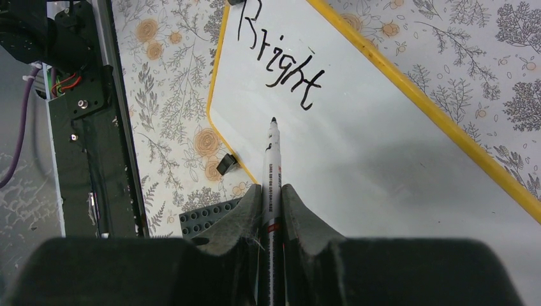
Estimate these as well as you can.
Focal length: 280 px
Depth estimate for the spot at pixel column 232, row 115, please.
About 12 inches.
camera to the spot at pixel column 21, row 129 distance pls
About 18 inches.
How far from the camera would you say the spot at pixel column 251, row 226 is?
About 4 inches.
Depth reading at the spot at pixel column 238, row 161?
About 14 inches.
